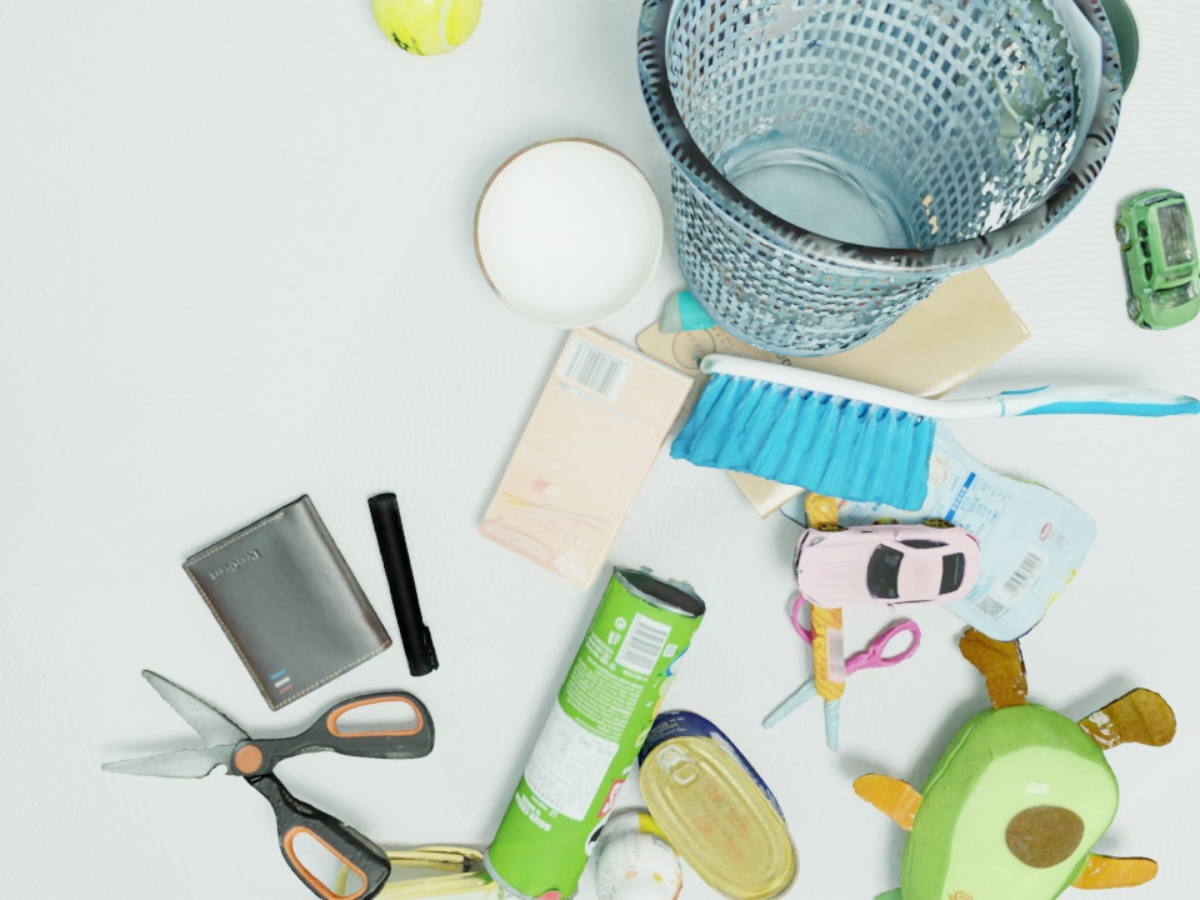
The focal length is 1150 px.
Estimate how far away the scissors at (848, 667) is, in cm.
81.0
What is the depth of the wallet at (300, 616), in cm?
78.3
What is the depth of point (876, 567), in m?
0.717
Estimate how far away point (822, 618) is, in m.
0.760
